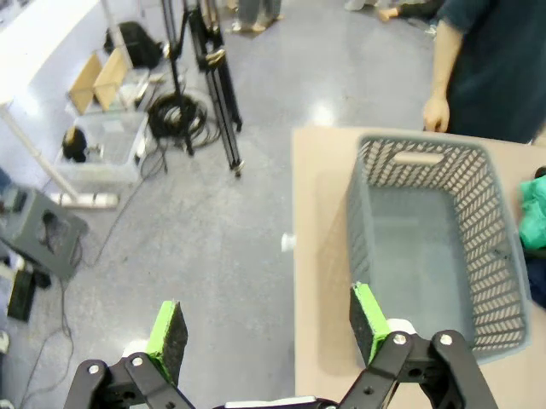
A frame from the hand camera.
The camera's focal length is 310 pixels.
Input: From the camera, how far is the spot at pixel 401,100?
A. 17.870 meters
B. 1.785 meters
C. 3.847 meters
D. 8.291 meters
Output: B
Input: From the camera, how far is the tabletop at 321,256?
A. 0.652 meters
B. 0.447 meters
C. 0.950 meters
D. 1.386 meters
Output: B
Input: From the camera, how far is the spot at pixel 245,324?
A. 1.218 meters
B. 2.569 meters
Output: A
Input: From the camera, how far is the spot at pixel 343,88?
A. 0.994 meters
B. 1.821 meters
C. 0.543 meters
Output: B
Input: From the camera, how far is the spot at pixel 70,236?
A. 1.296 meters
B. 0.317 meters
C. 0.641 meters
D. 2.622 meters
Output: A
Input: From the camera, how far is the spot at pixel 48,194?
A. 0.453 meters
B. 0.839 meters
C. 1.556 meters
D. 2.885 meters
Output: C
